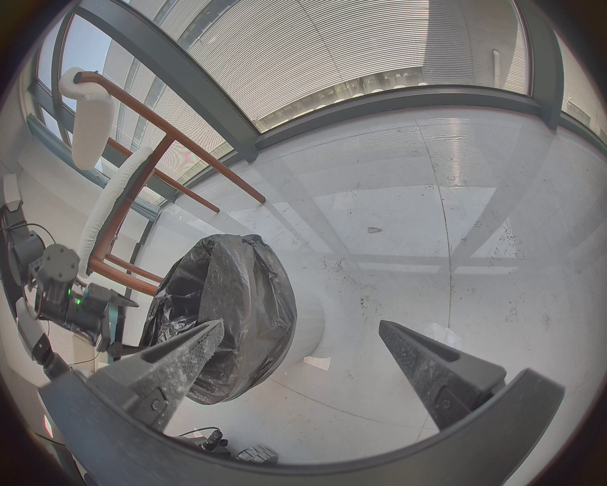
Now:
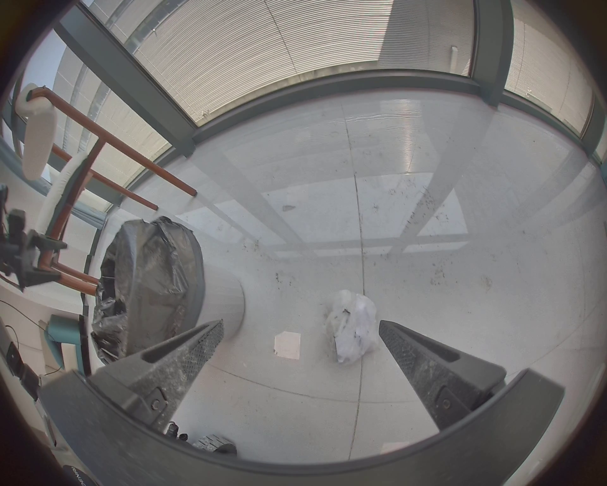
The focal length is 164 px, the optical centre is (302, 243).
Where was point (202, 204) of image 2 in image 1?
[271, 213]
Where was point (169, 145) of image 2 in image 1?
[230, 148]
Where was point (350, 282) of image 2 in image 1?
[436, 314]
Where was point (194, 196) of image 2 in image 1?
[263, 203]
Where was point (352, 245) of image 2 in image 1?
[441, 277]
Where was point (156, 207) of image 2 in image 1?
[217, 210]
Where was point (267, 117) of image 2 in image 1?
[336, 128]
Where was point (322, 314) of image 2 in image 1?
hidden
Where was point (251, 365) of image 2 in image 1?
[320, 386]
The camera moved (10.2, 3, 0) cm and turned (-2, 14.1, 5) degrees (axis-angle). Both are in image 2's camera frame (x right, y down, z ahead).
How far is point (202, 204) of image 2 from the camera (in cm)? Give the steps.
In image 1: (271, 213)
Lens distortion: too large to triangulate
Estimated depth ≈ 51.6 cm
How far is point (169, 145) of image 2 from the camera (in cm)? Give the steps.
In image 1: (230, 148)
Lens distortion: too large to triangulate
Estimated depth ≈ 81.8 cm
